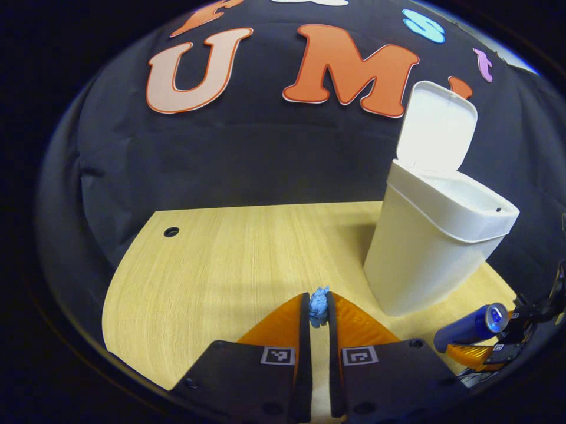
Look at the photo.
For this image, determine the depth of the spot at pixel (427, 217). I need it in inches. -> Looks like 7.5 inches.
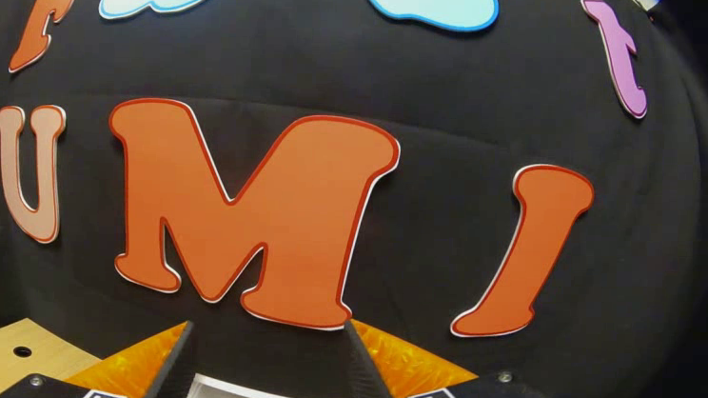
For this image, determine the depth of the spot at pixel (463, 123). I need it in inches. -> Looks like 12.5 inches.
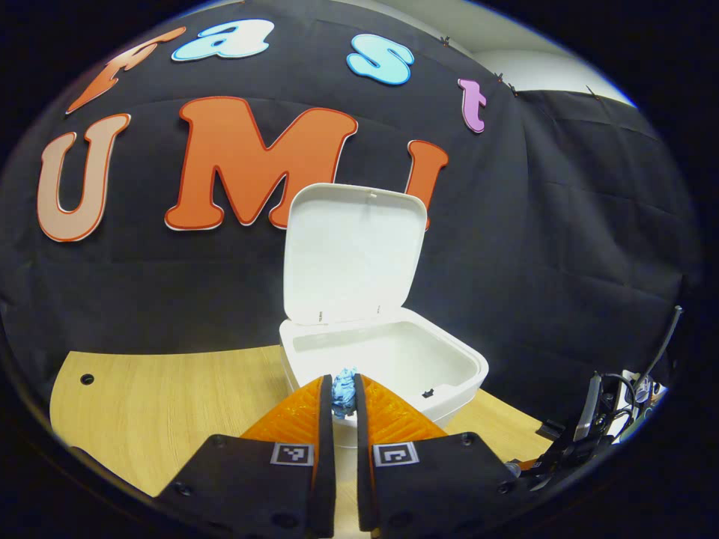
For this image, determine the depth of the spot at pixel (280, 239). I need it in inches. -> Looks like 19.2 inches.
